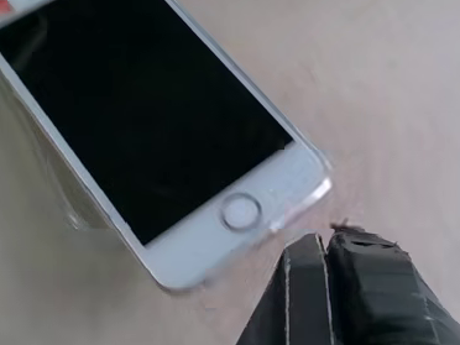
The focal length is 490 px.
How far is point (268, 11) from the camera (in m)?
0.184
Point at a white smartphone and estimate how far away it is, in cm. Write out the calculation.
Position in the image: (84, 1)
Edge pixels: (64, 157), (216, 44)
Size in the image = sqrt((216 - 64)^2 + (157 - 44)^2) = 189 px
Physical size: about 6.0 cm
Depth = focal length * physical size / size in the image = 490 * 6.0 / 189 = 15.6 cm
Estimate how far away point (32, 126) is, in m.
0.150
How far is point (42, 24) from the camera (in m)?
0.158
